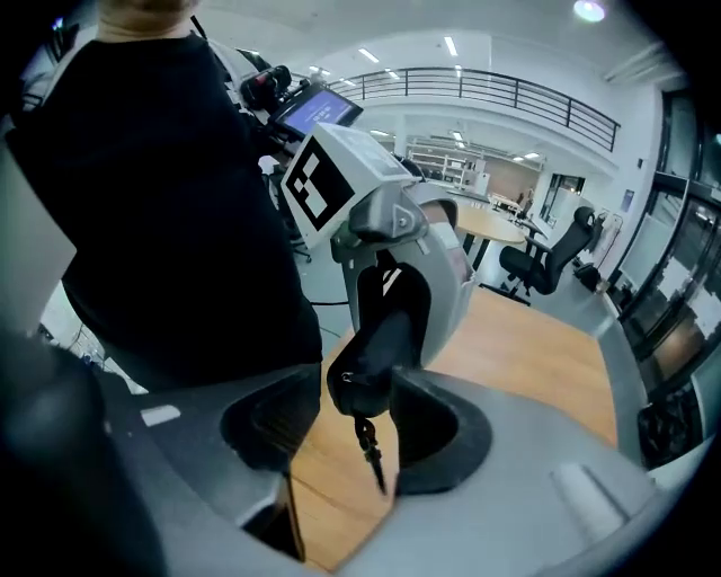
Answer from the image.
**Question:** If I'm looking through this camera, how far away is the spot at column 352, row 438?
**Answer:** Roughly 244 mm.

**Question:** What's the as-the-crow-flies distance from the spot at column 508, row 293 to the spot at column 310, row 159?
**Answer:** Roughly 1941 mm.

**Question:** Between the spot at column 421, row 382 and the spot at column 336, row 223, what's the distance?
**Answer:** Roughly 110 mm.

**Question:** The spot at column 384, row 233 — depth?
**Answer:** Roughly 106 mm.

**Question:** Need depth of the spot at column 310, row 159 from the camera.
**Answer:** Roughly 111 mm.

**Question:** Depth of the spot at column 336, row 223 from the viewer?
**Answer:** Roughly 119 mm.

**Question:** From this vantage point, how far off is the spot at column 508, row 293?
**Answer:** Roughly 1329 mm.

